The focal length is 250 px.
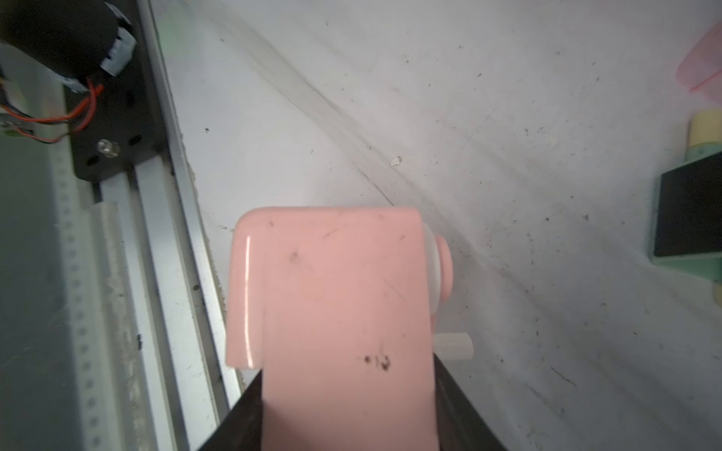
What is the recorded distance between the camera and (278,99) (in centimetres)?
18.5

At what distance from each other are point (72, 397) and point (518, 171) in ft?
1.015

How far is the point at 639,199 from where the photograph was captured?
0.145 m

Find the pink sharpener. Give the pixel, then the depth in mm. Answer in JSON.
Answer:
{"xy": [332, 280], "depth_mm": 79}

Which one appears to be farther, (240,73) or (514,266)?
(240,73)

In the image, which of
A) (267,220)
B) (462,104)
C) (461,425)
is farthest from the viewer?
(462,104)

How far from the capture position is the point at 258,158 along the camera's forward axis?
0.177 meters

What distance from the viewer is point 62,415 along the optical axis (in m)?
0.158

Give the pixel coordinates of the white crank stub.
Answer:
[455,346]

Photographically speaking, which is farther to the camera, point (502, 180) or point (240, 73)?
point (240, 73)

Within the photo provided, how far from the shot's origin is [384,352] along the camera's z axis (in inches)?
2.98

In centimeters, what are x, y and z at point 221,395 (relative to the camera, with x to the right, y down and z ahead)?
(-7.7, 9.5, 15.1)

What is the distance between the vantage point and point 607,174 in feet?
0.490

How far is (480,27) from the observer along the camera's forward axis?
177mm

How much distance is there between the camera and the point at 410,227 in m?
0.083

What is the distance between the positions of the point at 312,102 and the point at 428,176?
0.312 feet

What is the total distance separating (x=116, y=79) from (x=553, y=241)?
32.2 centimetres

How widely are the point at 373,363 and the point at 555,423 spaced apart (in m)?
0.126

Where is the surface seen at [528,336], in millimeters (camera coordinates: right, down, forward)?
(97, 57, 138)
